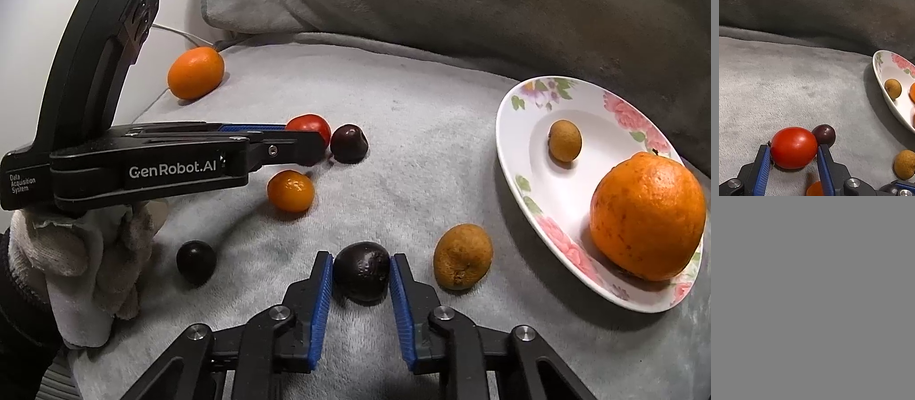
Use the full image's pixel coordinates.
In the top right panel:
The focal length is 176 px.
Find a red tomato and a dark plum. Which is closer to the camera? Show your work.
Red tomato: at (794, 147), depth ≈ 11.3 cm
Dark plum: at (825, 134), depth ≈ 13.5 cm
Depths: 11.3 < 13.5
Answer: red tomato
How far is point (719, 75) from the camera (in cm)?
16.2
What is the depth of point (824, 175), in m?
0.091
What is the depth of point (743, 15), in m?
0.196
